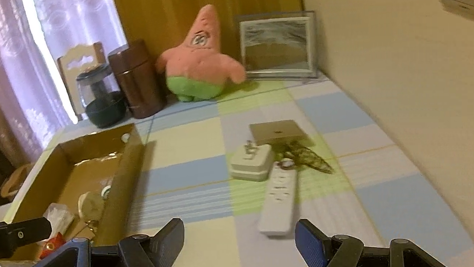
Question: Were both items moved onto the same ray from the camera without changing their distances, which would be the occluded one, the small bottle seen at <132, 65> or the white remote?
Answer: the small bottle

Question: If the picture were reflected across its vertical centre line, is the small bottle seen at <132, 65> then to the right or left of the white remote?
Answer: right

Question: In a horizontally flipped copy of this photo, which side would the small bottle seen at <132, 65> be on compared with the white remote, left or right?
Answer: right

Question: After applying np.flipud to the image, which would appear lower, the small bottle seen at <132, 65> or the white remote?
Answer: the small bottle

